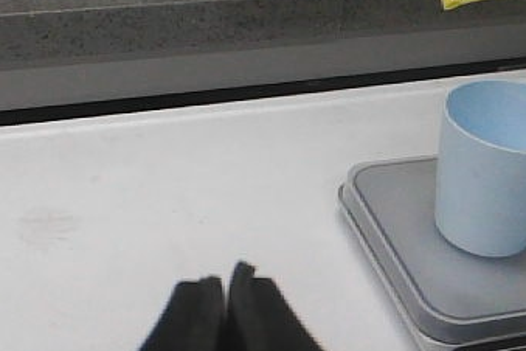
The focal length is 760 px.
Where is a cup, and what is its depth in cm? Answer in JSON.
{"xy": [503, 210], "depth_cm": 41.4}
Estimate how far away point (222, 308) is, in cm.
11.7
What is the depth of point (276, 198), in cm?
54.3
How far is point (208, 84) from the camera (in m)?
0.647
